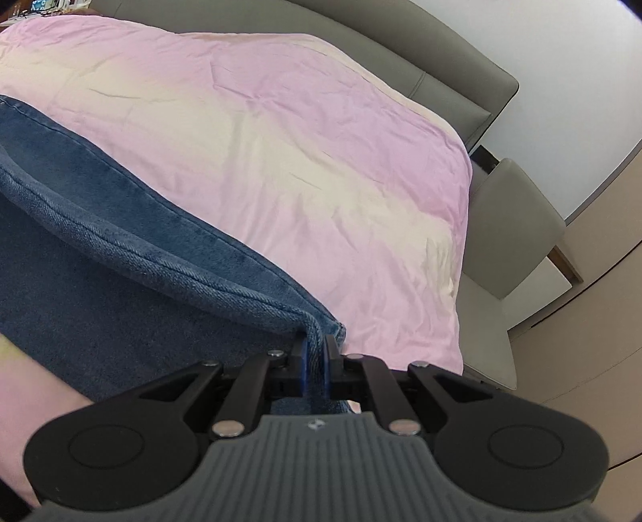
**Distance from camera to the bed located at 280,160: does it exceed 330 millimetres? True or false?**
True.

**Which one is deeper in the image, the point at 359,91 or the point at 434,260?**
point at 359,91

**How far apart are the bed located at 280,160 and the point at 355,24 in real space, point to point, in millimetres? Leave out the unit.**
848

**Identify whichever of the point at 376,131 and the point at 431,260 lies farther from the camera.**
point at 376,131

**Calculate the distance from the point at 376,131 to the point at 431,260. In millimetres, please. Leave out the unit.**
387

